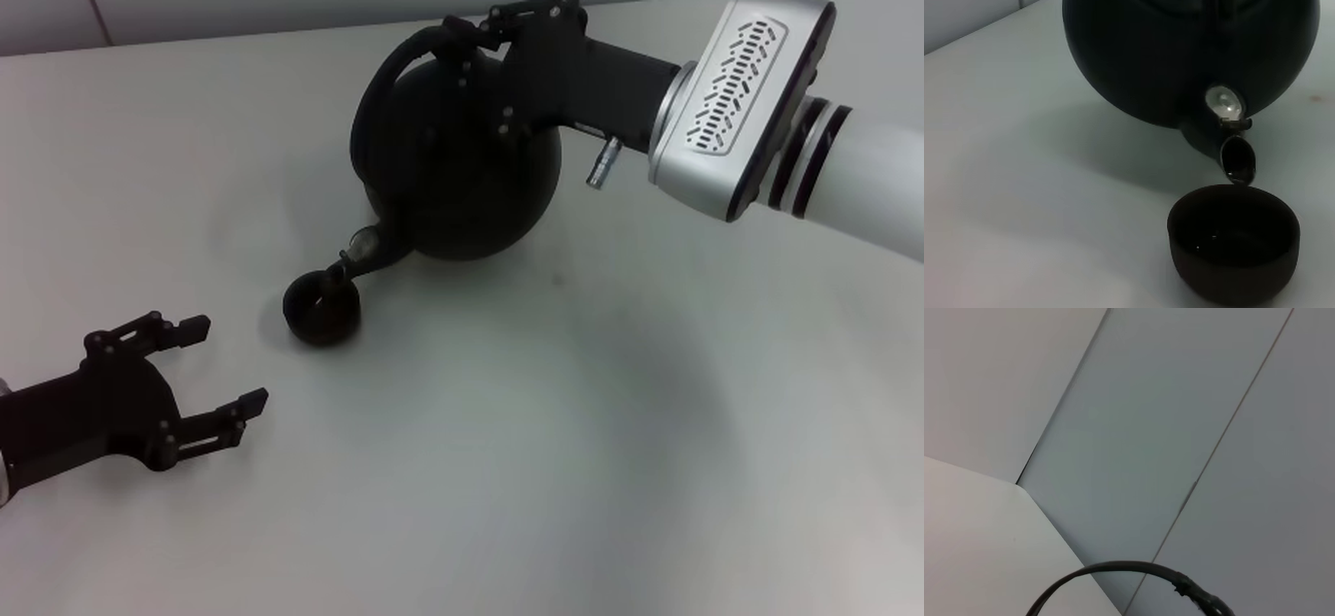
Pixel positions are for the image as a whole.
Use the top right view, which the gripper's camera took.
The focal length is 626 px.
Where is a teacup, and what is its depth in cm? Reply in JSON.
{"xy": [1234, 245], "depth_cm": 26.5}
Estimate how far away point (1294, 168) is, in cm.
32.4
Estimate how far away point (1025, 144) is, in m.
0.359
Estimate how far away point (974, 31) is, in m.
0.527
